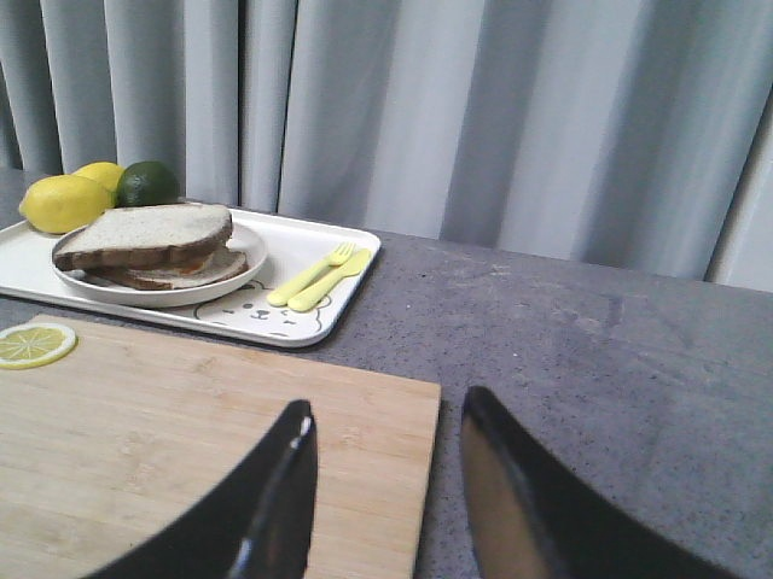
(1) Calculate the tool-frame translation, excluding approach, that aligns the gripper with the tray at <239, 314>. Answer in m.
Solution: You'd move 0.134 m to the left and 0.149 m down.
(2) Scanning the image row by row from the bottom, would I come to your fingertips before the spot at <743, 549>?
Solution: No.
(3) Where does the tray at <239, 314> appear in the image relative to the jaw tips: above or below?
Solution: In the image, the tray at <239, 314> is above the jaw tips.
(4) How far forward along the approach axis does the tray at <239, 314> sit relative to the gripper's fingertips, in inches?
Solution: 15.3 in from the fingertips.
